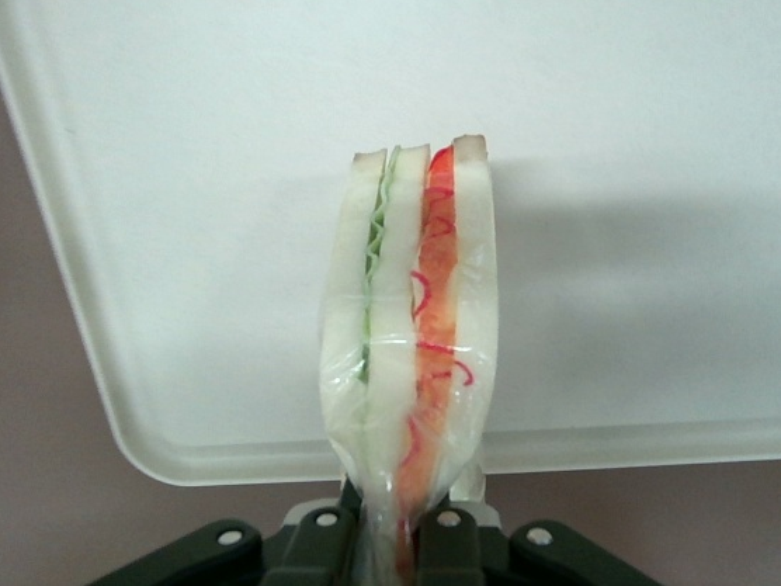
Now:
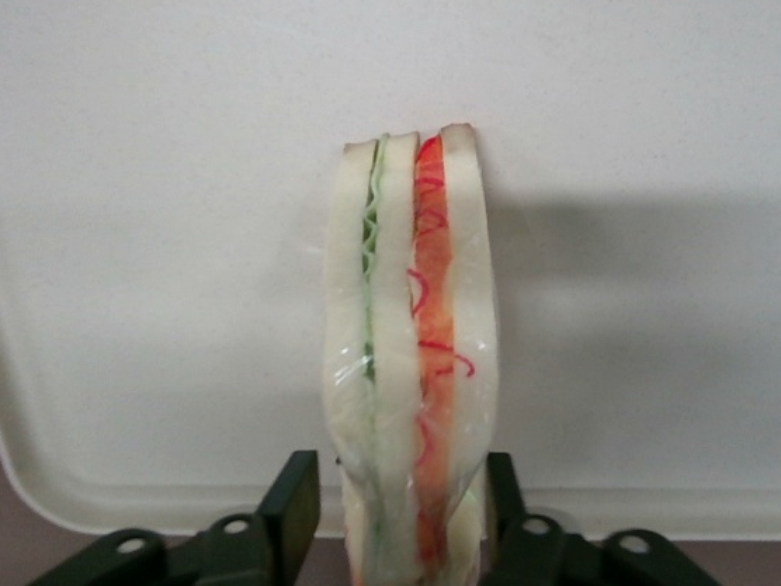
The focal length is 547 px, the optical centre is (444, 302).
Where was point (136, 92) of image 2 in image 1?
[216, 119]
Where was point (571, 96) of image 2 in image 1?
[561, 102]
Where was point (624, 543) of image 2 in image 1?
on the gripper
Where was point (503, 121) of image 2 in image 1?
[508, 125]
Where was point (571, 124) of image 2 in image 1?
[562, 124]
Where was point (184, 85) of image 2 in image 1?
[254, 111]
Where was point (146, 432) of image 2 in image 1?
[225, 398]
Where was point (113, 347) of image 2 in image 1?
[197, 328]
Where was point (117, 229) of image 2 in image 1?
[200, 230]
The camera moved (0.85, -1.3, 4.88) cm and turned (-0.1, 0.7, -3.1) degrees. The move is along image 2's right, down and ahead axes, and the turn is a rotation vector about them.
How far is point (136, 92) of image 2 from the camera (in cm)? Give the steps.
In image 1: (216, 119)
Lens distortion: small
Corrected for the turn = (216, 119) rotated by (0.1, -0.7, 3.1) degrees = (218, 105)
Parallax in x = 218 - 136 = 82 px
Pixels from centre = 218 - 444 = -226 px
Depth = (focal length * move right - pixels from centre * move ahead) / parallax = (547 * 0.85 - (-226) * 4.88) / 82 = (464.95 - (-1102.88)) / 82 = 1567.83 / 82 = 19.1 cm
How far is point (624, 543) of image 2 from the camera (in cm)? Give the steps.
In image 1: it moves with the camera, so can't triangulate
Estimated depth: about 10.7 cm
